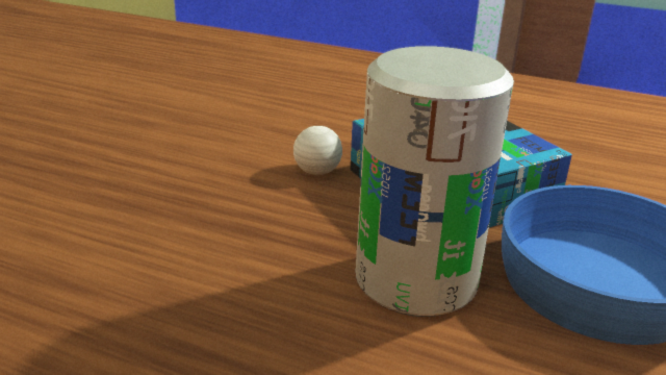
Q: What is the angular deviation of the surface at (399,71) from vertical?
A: approx. 90 degrees
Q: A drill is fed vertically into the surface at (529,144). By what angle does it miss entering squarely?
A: approx. 0 degrees
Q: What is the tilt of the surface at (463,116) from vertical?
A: approx. 0 degrees
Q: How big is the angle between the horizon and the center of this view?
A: approx. 29 degrees
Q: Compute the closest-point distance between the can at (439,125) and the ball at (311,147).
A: approx. 9 centimetres
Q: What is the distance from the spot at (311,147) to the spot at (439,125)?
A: approx. 17 centimetres
